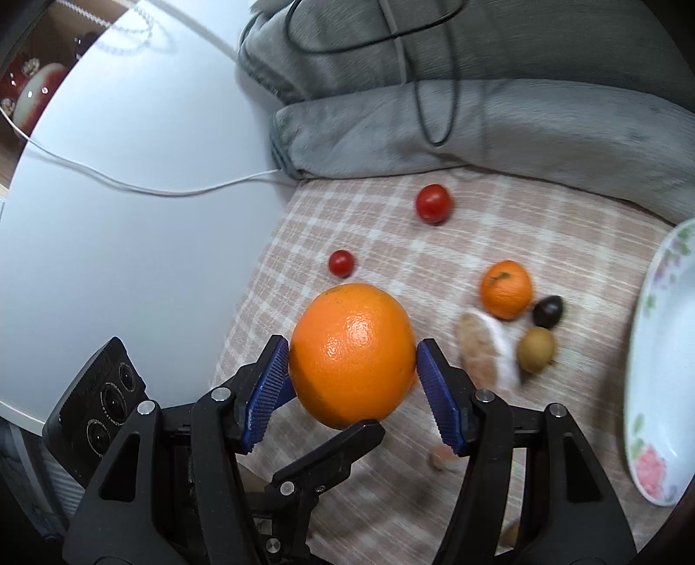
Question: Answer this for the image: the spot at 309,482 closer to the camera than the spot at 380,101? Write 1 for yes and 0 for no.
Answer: 1

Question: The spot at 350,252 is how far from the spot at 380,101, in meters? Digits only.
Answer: 0.157

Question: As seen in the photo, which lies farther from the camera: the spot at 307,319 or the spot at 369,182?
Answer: spot at 369,182

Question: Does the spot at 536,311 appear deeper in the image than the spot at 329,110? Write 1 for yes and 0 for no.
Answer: 0

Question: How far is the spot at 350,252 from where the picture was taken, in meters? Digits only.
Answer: 0.261

